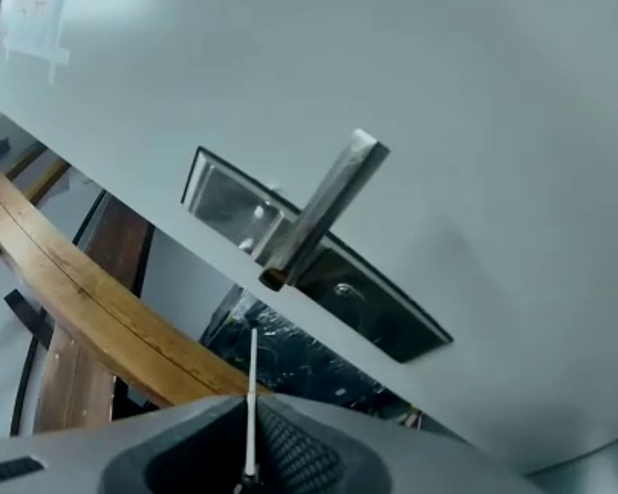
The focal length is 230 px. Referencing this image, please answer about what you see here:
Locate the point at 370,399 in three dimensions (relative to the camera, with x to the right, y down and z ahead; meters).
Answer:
(0.309, 0.673, 0.928)

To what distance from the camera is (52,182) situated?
1.755 ft

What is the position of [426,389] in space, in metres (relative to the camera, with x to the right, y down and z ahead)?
(0.178, 0.195, 0.292)

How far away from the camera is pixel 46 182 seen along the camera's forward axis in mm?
499

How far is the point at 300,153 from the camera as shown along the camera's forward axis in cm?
18.4

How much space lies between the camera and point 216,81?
0.537ft

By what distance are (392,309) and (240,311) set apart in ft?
2.253

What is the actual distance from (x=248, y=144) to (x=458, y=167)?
16.4 cm

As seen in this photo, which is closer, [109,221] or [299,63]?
[299,63]

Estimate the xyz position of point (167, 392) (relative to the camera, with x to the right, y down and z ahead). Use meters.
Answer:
(-0.270, 0.289, 0.345)

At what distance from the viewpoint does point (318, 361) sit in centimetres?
89.9

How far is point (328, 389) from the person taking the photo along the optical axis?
926mm

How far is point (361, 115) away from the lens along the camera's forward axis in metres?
0.162

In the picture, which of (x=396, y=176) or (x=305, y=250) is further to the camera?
(x=396, y=176)

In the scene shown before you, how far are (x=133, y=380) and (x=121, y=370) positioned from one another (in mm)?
35

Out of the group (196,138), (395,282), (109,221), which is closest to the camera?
(196,138)

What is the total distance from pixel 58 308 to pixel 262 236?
49.5 cm

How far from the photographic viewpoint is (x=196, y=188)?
21.2 centimetres

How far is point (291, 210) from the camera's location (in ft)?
0.677

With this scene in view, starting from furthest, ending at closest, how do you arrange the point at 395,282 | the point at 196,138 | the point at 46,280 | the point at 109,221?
the point at 109,221 > the point at 46,280 > the point at 395,282 > the point at 196,138

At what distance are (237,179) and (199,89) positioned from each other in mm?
88

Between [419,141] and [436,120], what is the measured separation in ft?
0.063

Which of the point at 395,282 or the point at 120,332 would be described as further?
the point at 120,332
